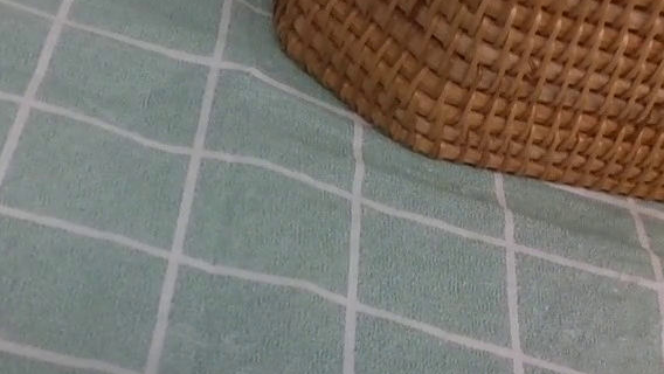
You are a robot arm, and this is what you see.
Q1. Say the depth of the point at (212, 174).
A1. 0.290 m

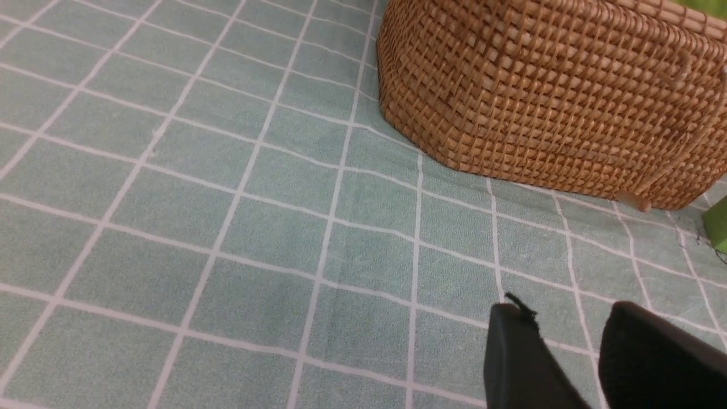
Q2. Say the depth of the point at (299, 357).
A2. 0.209 m

